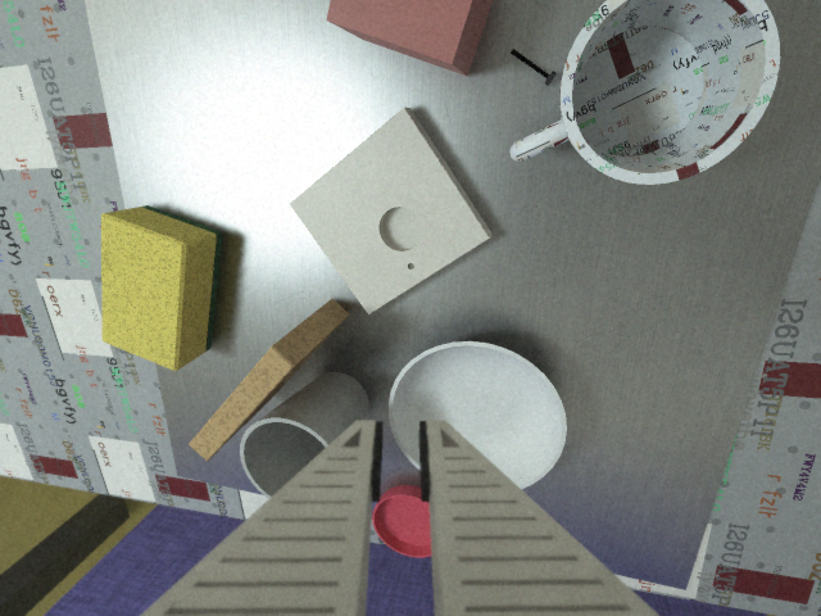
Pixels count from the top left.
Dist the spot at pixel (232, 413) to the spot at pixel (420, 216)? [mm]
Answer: ~165 millimetres
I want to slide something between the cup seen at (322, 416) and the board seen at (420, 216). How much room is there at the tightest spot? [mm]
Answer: ~59 millimetres
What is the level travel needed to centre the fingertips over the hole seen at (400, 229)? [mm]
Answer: ~53 millimetres
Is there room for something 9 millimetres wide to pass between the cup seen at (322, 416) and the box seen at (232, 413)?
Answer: no
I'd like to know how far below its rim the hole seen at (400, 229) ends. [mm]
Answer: ~8 millimetres
